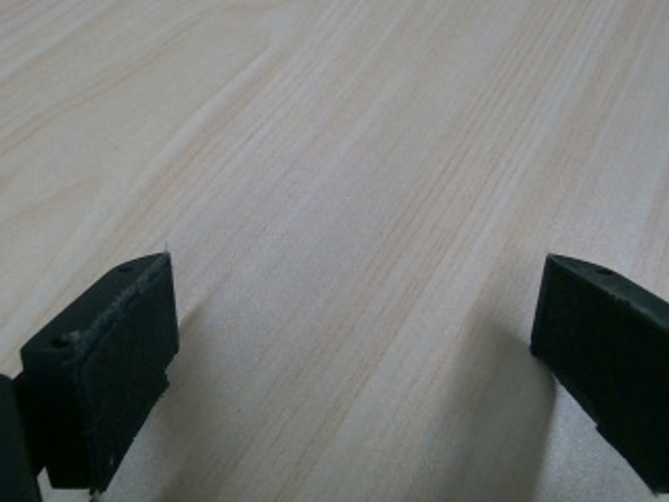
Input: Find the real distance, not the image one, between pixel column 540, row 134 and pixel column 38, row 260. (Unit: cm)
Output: 14.1
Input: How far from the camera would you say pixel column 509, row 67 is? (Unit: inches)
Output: 5.8
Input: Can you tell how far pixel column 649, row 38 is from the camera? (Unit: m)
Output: 0.156
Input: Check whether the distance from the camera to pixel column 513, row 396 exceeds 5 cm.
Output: Yes
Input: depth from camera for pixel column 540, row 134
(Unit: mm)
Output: 134
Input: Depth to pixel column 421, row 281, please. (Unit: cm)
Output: 11.2
